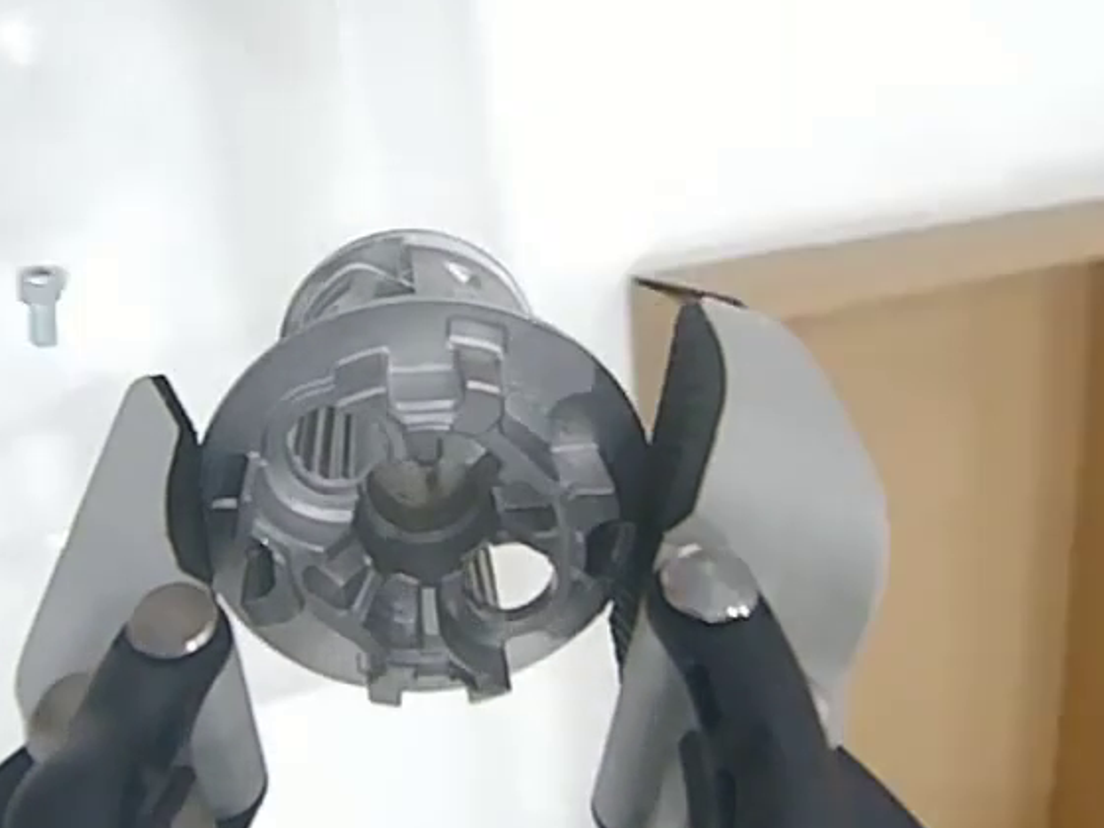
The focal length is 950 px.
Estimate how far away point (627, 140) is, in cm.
30.7
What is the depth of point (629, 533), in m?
0.105
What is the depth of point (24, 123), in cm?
25.9
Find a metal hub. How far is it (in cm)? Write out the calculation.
Pixel: (422, 470)
Edges: (253, 365), (605, 602)
Size in the image = √((605 − 253)² + (602 − 365)²) = 424 px
Physical size ≈ 4.9 cm
Distance = focal length × physical size / size in the image = 950 × 4.9 / 424 = 11.0 cm
